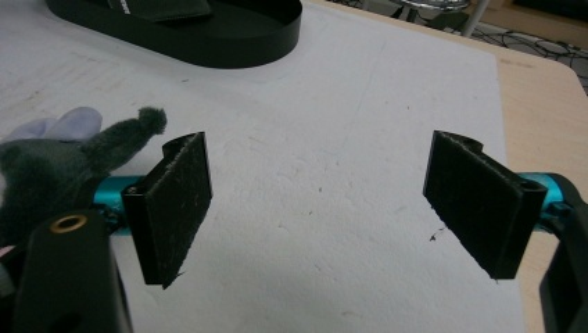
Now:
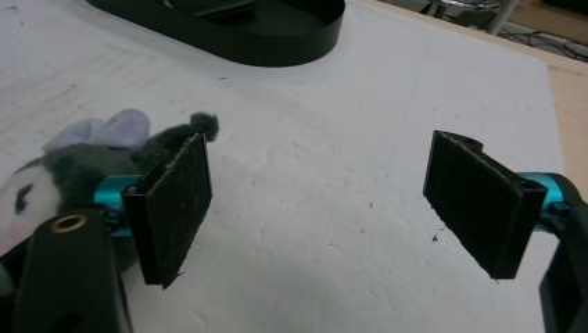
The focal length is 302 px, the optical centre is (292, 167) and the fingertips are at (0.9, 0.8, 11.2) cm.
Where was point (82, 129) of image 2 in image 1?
[37, 127]
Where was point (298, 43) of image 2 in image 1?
[258, 45]
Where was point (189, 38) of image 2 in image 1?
[153, 44]
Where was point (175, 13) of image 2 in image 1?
[137, 21]
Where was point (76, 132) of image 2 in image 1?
[31, 130]
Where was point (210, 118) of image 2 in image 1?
[157, 111]
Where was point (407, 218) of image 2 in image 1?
[353, 200]
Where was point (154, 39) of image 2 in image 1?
[119, 47]
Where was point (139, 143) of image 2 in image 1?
[88, 136]
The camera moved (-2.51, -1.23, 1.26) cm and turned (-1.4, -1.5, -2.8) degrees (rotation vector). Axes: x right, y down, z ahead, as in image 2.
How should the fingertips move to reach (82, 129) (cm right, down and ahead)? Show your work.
In image 1: (37, 127)
Lens distortion: small
Corrected for the turn = (37, 127) rotated by (1.4, 1.5, 2.8) degrees = (52, 108)
Shift in x = 52 - 82 = -30 px
Pixels from centre = 52 - 292 = -240 px
Depth = (focal length * move right - pixels from centre * move ahead) / shift = (302 * (-2.51) - (-240) * 1.26) / (-30) = (-758.02 - (-302.4)) / (-30) = -455.62 / (-30) = 15.2 cm
Right of the camera = (x - centre x) * depth / focal length = (82 - 292) * 15.2 / 302 = -10.6 cm
Down from the camera = (y - centre y) * depth / focal length = (129 - 167) * 15.2 / 302 = -1.9 cm
Offset = (right, down, depth) - fingertips = (-10.6, -1.9, 15.2) - (0.9, 0.8, 11.2) = (-11.5, -2.7, 4.0) cm
Would closing now pinch that exact spot? no
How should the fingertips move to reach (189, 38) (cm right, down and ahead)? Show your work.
In image 1: (153, 44)
Lens distortion: small
Corrected for the turn = (153, 44) rotated by (1.4, 1.5, 2.8) degrees = (167, 30)
Shift in x = 167 - 189 = -22 px
Pixels from centre = 167 - 292 = -125 px
Depth = (focal length * move right - pixels from centre * move ahead) / shift = (302 * (-2.51) - (-125) * 1.26) / (-22) = (-758.02 - (-157.5)) / (-22) = -600.52 / (-22) = 27.3 cm
Right of the camera: about -9.4 cm
Down from the camera: about -11.8 cm
Offset = (right, down, depth) - fingertips = (-9.4, -11.8, 27.3) - (0.9, 0.8, 11.2) = (-10.3, -12.6, 16.1) cm
Would closing now pinch that exact spot? no
